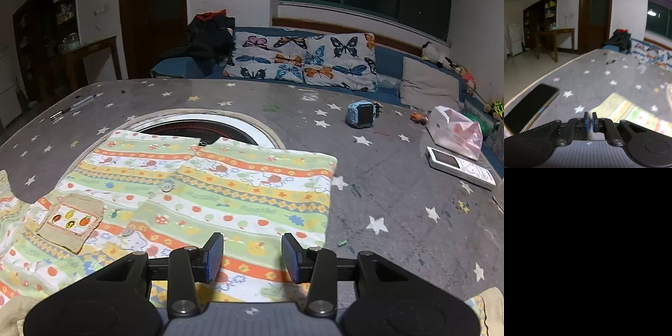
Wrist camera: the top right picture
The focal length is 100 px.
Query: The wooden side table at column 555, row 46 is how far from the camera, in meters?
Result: About 2.009 meters.
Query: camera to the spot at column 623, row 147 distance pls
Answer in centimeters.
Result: About 5.0 centimeters.
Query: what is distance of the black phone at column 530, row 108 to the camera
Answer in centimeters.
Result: About 18.5 centimeters.
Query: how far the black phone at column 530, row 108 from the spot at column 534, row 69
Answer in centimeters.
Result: About 208.8 centimeters.
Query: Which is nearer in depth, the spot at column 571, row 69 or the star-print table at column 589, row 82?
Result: The star-print table at column 589, row 82.
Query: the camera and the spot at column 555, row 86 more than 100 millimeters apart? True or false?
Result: True.
